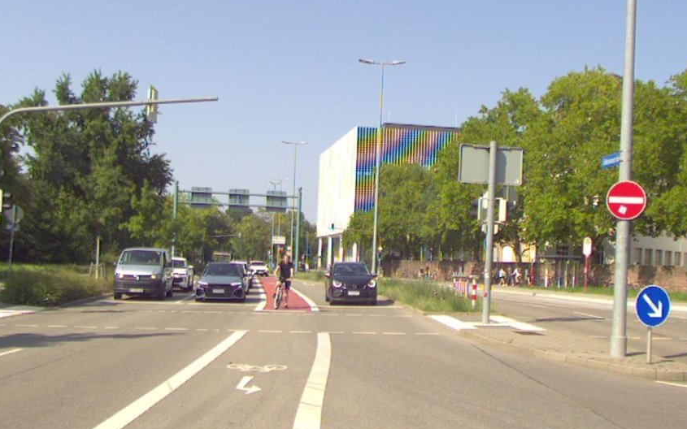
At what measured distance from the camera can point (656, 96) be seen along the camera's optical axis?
58.2 meters

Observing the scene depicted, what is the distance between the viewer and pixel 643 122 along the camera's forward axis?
64534 millimetres

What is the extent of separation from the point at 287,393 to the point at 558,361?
17.8ft

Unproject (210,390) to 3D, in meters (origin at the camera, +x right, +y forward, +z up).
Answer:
(-1.54, 9.14, -1.96)

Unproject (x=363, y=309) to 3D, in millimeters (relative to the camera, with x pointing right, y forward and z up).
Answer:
(570, 25005, -2855)

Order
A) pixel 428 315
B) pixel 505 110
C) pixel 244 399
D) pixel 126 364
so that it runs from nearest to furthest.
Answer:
pixel 244 399, pixel 126 364, pixel 428 315, pixel 505 110

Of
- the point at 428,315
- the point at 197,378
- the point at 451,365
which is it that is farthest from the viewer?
the point at 428,315

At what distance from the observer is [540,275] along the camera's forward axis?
249ft

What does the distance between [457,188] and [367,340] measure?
6002cm

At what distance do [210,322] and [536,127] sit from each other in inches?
2084

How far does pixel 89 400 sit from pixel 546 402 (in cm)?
489

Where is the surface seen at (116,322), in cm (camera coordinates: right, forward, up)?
(-532, 1845, -243)

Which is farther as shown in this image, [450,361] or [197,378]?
[450,361]

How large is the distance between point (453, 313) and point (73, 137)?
59.5 m

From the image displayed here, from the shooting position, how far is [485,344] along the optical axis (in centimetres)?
1539

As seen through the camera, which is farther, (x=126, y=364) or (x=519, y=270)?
(x=519, y=270)

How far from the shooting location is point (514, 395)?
928cm

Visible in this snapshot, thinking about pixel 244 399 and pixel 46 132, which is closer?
pixel 244 399

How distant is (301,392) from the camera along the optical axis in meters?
9.21

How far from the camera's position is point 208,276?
2938cm

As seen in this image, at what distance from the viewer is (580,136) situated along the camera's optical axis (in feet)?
237

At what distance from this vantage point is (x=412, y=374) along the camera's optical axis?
433 inches

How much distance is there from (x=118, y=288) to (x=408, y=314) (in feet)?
38.2
